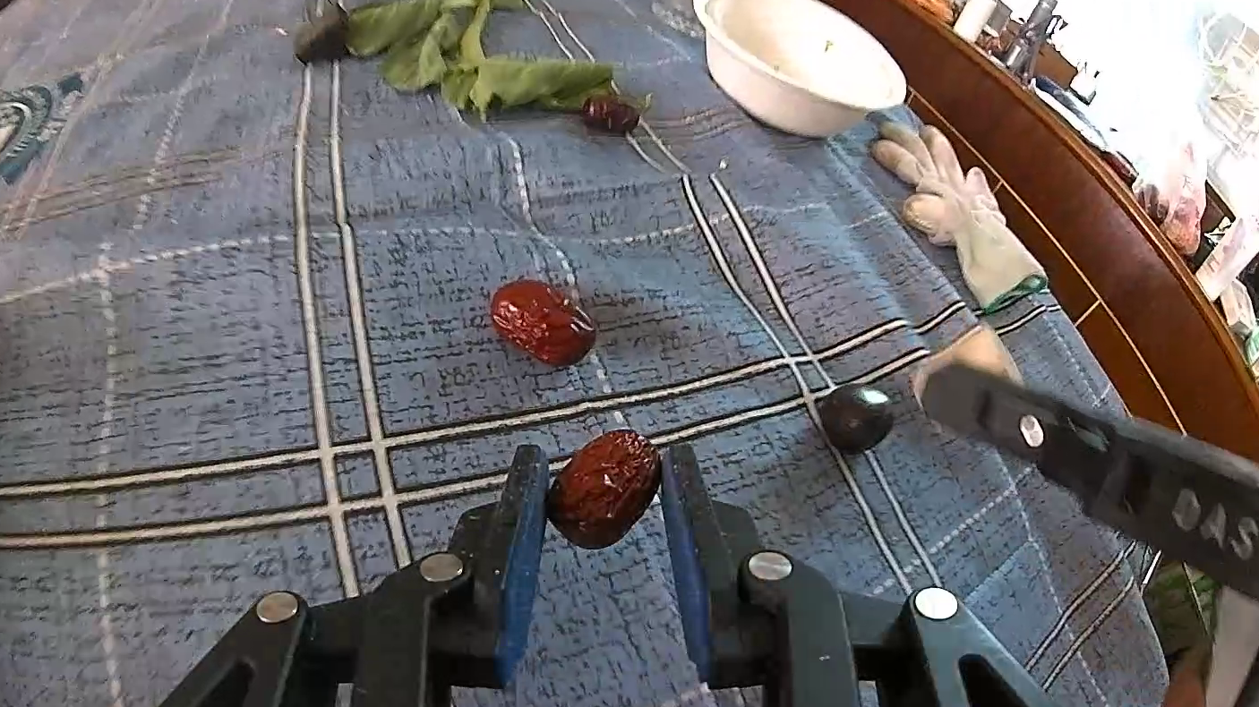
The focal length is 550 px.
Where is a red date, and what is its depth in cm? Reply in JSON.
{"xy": [605, 489], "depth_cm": 11.5}
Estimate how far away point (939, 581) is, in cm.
14.9
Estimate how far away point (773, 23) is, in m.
0.346
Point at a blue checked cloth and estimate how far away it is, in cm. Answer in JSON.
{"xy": [207, 270], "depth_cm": 13.4}
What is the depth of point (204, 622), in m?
0.089
